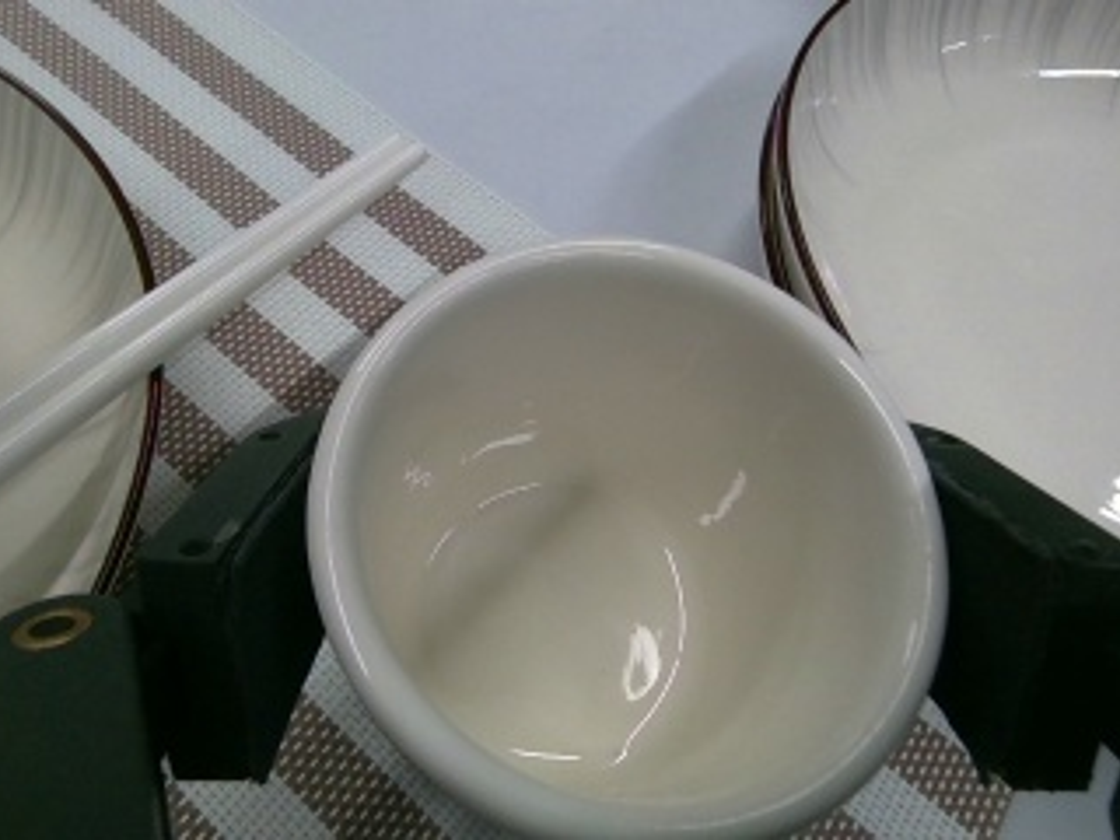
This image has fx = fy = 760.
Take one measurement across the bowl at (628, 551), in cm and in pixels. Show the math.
Physical size ≈ 6.5 cm
Opposite edges: (309, 539), (939, 539)
Size in the image = 939 − 309 = 630 px
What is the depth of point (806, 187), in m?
0.157
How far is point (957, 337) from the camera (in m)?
0.167
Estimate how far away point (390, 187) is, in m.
0.176
